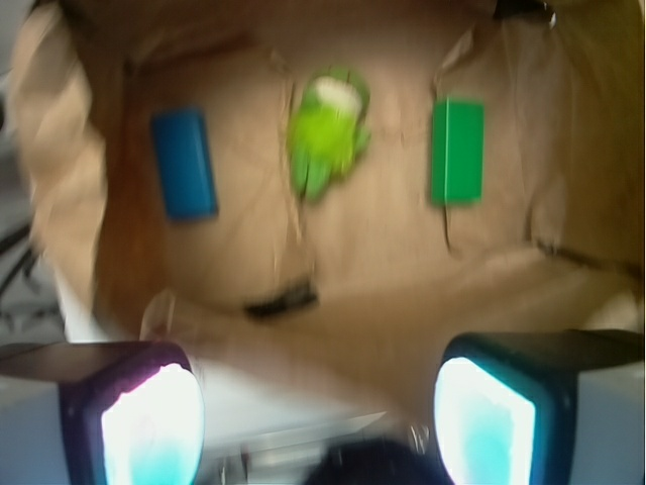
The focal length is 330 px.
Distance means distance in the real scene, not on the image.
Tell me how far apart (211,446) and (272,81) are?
9.18 inches

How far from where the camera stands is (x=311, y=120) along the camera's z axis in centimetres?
19.9

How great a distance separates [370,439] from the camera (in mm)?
215

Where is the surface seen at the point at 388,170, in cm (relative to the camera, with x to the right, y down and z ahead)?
(5.1, -4.9, 21.0)

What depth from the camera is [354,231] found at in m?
0.210

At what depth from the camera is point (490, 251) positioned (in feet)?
0.702

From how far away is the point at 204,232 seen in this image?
0.653 feet

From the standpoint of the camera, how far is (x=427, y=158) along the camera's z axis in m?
0.212

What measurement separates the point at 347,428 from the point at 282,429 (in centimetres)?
4.3

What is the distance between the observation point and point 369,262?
8.28 inches

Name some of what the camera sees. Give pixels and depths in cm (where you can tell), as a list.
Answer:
- blue block (186, 165)
- small dark strip (283, 298)
- green block (457, 152)
- yellow-green plush frog (328, 136)
- brown paper (384, 253): 21.1 cm

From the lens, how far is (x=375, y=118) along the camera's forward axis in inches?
8.11

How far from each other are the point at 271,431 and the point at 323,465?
0.042 m

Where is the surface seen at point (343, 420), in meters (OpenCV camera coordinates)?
(0.024, 0.113, 0.214)

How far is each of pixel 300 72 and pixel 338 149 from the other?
0.176 feet
